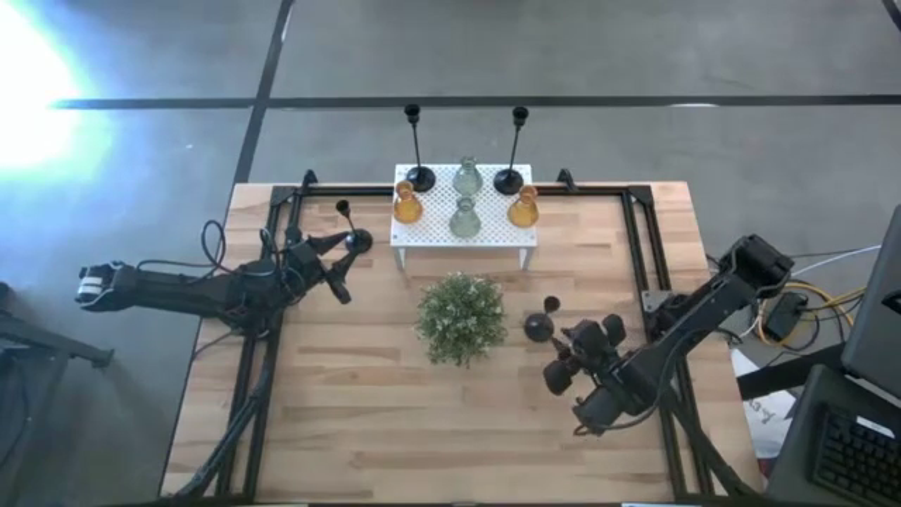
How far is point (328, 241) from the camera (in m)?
0.88
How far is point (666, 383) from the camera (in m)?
0.66
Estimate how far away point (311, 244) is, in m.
0.87
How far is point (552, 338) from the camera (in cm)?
89.9
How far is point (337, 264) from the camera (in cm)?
85.3
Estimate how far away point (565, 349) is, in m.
0.84
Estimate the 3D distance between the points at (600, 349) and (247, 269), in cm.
62.6
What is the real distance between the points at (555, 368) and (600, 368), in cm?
7.7
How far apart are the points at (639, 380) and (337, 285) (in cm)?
53.5
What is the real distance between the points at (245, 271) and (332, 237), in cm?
18.4
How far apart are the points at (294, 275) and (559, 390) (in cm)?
53.1
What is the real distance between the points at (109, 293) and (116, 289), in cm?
2.7
